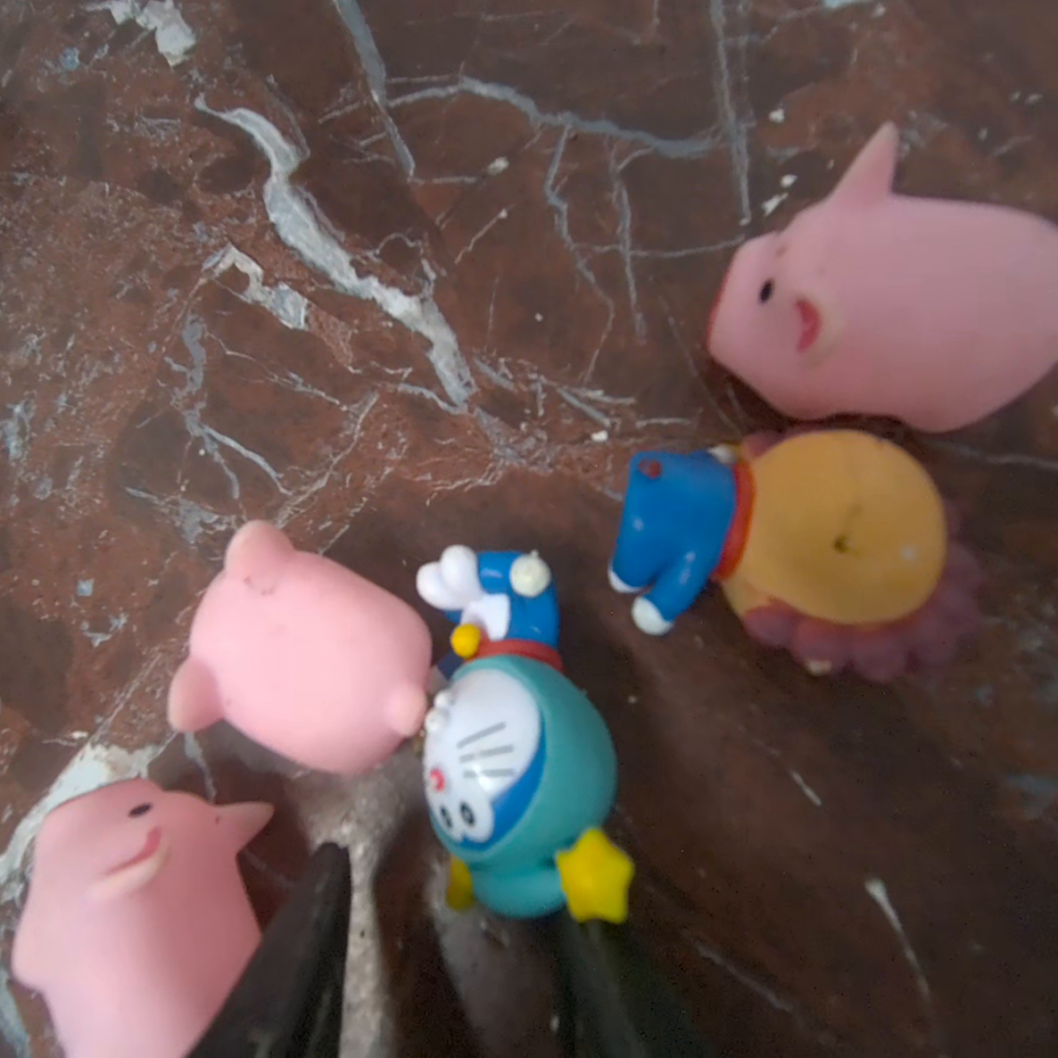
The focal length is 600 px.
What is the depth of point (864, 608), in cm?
7.9
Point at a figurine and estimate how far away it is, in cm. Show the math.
Pixel: (906, 309)
Opposite edges: (789, 224), (1021, 393)
Span in the image = √((1021 - 789)² + (393 - 224)²) = 287 px
Actual span ≈ 4.0 cm
Distance = focal length × actual span / span in the image = 600 × 4.0 / 287 = 8.4 cm
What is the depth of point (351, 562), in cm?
12.3
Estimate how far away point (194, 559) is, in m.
0.13
